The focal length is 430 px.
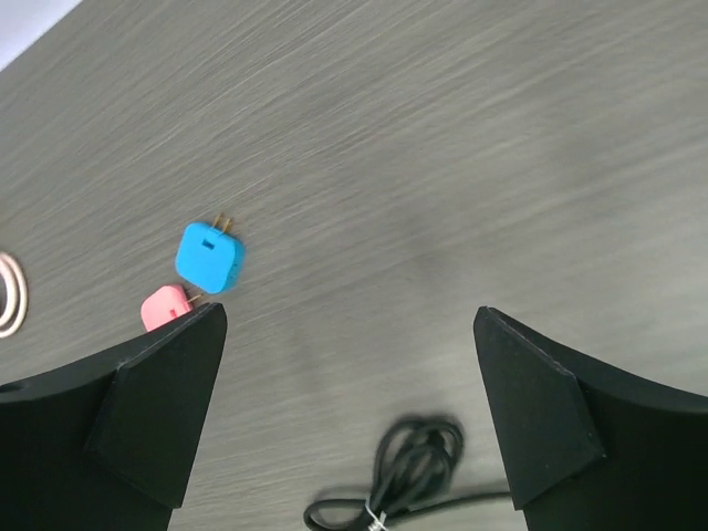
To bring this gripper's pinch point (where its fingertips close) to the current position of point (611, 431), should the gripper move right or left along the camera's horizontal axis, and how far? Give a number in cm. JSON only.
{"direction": "right", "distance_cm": 4.4}

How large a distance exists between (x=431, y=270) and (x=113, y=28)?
44.4cm

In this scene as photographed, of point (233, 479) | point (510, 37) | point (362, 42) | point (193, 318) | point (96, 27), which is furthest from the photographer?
point (96, 27)

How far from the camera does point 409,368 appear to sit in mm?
352

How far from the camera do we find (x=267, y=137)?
401 mm

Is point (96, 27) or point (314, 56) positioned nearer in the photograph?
point (314, 56)

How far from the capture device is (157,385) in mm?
100

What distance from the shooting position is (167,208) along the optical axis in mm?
449

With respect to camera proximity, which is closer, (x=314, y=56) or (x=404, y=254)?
(x=404, y=254)

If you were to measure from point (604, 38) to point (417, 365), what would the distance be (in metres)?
0.27

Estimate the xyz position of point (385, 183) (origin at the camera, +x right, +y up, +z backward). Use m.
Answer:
(0.025, 0.067, -0.357)

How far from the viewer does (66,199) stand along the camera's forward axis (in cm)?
50.9

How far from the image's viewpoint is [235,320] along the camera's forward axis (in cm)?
41.8

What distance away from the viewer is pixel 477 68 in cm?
32.8

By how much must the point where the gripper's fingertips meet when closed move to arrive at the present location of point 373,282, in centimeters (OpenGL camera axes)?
(1.8, 0.3, -21.4)

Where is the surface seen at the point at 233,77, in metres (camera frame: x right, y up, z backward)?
(-0.117, 0.180, -0.414)

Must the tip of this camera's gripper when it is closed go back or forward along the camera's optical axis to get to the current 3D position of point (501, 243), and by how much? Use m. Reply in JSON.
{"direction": "forward", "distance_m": 0.174}

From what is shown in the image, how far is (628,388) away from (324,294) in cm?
31.3

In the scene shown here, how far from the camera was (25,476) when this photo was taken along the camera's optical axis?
62mm

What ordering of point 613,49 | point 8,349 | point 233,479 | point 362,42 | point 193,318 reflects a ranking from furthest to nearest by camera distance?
point 8,349
point 233,479
point 362,42
point 613,49
point 193,318

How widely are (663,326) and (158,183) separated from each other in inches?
18.21

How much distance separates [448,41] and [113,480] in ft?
1.16

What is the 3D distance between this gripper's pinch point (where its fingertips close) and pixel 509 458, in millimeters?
65

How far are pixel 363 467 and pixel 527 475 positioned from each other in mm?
295

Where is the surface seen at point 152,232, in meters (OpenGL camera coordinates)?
(-0.216, 0.034, -0.458)

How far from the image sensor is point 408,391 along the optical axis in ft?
1.16

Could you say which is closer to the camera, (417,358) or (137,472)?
(137,472)
